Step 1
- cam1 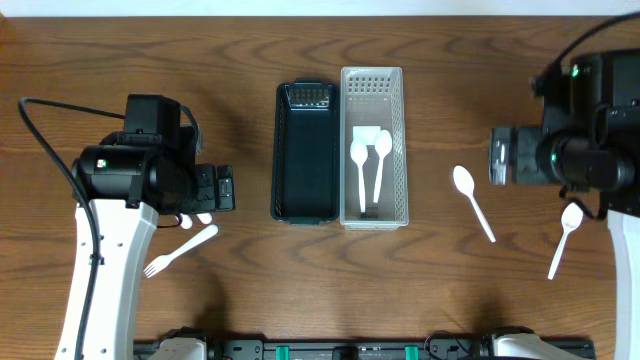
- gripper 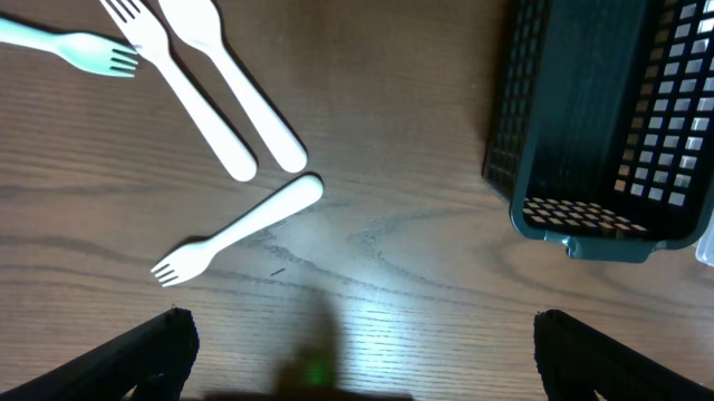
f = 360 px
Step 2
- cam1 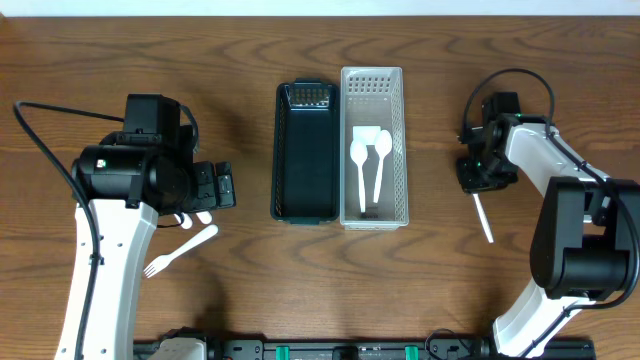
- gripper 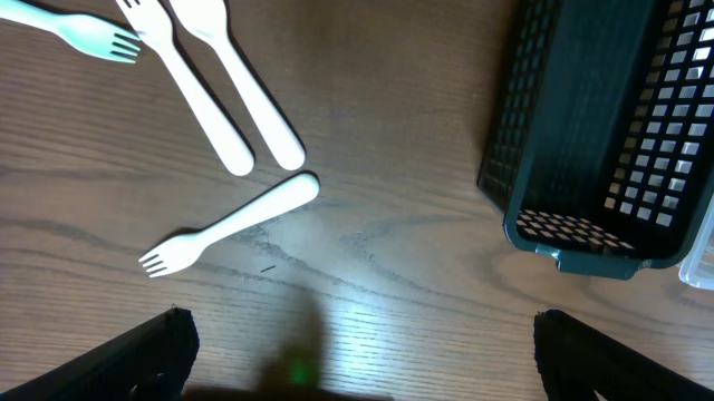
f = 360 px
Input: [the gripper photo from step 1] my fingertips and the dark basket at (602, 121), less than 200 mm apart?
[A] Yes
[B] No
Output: B
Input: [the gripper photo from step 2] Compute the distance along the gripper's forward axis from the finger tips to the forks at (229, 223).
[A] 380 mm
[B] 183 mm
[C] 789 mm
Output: B
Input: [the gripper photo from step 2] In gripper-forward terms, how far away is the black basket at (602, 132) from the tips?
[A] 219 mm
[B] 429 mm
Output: A
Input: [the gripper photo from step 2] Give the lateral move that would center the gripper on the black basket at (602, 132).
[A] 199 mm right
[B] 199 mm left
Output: A
